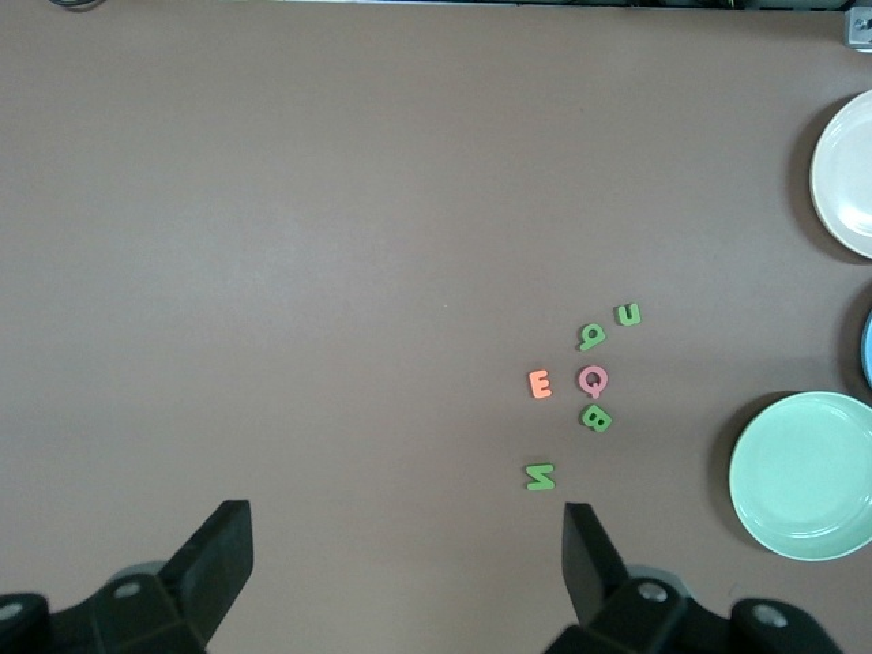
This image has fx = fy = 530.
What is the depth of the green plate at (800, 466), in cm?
63.0
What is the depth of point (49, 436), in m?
0.64
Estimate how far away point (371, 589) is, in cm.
64.3
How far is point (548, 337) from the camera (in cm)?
62.7
